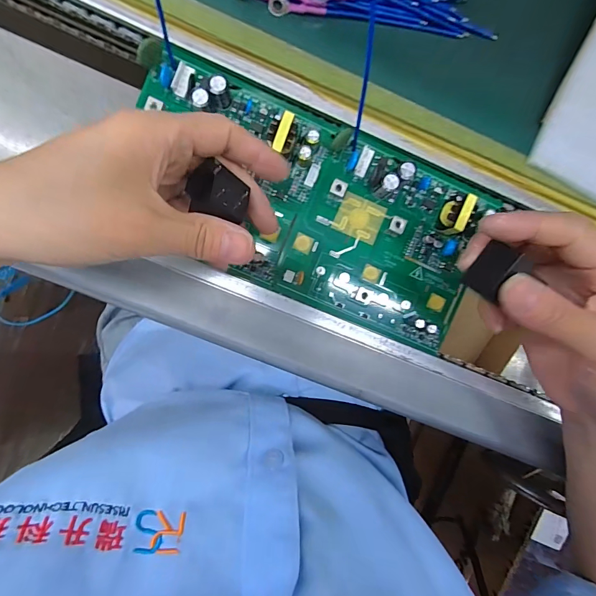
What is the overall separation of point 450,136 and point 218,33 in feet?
0.537

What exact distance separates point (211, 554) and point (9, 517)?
0.283ft

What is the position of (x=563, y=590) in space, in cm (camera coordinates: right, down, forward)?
(17.8, 19.6, 24.3)

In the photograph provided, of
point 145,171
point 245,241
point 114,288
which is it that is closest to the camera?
point 145,171

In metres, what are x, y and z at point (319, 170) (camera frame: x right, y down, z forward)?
(0.015, -0.088, 0.249)

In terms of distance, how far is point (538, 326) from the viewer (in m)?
0.169

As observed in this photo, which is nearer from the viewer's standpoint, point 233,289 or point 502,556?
point 233,289

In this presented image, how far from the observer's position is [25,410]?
23.78 inches

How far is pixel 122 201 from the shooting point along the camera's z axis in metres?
0.142

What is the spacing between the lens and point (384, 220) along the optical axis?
0.258m

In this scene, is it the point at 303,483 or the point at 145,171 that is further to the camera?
the point at 303,483

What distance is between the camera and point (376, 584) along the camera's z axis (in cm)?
18.9

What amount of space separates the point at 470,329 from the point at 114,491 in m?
0.344

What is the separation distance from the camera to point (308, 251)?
25.6 cm

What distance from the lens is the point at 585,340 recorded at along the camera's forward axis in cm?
16.3

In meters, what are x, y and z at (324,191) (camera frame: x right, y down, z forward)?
(0.019, -0.075, 0.254)

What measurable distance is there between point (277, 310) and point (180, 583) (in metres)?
0.152

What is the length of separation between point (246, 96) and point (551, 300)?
0.220m

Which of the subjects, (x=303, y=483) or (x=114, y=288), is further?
(x=114, y=288)

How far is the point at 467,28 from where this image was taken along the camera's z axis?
0.806ft

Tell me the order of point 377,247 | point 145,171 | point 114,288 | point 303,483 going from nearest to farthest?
point 145,171, point 303,483, point 114,288, point 377,247

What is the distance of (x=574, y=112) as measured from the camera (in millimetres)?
239

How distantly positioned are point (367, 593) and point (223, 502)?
85 millimetres
